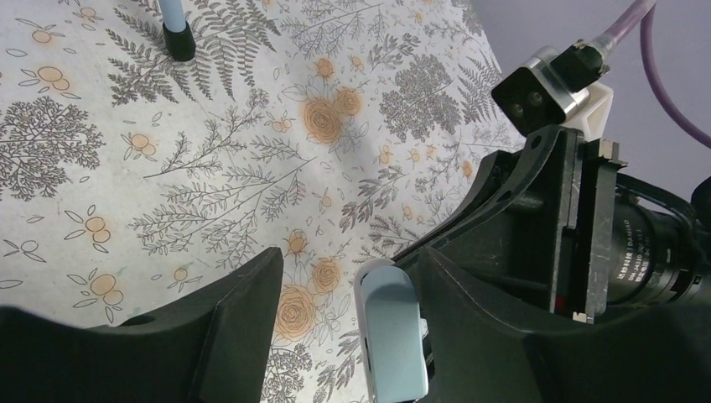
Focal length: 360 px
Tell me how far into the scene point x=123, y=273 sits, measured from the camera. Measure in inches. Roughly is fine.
9 inches

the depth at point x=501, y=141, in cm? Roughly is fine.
53 centimetres

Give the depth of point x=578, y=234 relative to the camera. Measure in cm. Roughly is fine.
17 centimetres

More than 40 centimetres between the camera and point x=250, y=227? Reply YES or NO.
NO

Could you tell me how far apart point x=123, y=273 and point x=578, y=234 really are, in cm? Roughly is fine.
26 centimetres

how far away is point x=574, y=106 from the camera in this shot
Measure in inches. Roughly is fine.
8 inches

